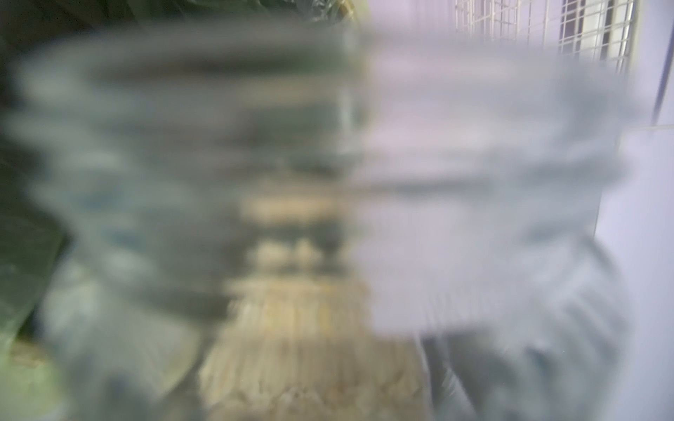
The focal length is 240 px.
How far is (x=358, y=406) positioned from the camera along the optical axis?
0.06 meters

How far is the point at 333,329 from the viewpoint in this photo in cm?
10.9

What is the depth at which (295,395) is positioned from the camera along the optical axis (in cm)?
8.7

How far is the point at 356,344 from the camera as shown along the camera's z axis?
104mm

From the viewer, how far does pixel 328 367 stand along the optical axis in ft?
0.28

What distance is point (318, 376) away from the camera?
2.70 inches

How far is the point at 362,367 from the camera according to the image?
0.317 ft

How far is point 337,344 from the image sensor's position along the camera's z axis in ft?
0.33
